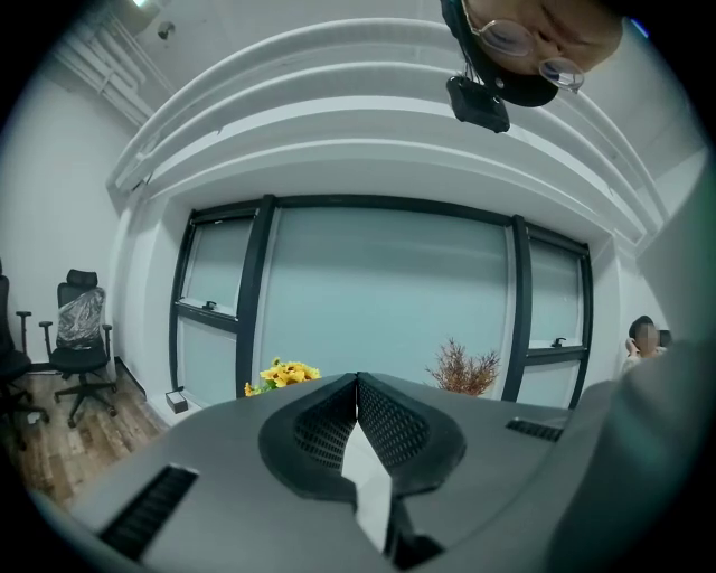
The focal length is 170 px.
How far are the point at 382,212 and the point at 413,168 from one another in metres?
0.332

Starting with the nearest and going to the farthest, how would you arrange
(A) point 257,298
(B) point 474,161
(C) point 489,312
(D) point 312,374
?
(D) point 312,374 → (B) point 474,161 → (C) point 489,312 → (A) point 257,298

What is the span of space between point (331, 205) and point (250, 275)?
67.1 cm

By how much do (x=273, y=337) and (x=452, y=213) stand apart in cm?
134.6

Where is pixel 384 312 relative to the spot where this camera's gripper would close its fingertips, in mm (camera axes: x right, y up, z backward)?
(139, -85, -804)

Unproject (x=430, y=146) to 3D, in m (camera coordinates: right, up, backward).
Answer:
(0.362, 0.707, -0.658)

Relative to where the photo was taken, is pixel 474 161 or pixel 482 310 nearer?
pixel 474 161

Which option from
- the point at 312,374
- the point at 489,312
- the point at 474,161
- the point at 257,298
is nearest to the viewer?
the point at 312,374

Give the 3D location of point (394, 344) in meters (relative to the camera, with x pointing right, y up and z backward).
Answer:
(0.202, -0.310, -0.889)

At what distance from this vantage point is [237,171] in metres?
0.758

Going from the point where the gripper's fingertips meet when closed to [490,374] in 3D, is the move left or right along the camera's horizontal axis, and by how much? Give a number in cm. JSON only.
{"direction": "right", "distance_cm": 38.5}

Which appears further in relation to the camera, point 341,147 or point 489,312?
point 489,312

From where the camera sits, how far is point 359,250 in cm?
96.8

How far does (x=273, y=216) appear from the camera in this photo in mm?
1030

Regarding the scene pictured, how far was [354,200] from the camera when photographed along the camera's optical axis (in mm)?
958

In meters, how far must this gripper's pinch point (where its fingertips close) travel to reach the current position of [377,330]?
0.824

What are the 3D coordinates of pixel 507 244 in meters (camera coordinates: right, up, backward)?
(0.972, 0.280, -0.868)

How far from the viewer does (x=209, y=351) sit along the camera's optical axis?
1.010 meters

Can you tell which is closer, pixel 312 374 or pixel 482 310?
pixel 312 374

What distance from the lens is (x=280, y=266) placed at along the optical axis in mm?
1013

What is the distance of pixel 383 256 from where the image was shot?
3.113ft

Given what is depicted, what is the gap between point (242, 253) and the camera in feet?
3.460

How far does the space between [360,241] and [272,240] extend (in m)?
0.585

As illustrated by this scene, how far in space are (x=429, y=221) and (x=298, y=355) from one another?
3.713ft

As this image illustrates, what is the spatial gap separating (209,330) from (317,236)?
3.557 feet

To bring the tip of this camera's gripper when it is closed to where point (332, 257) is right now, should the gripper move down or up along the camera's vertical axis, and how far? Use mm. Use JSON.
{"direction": "up", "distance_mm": 228}

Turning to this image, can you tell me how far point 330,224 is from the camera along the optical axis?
1006mm
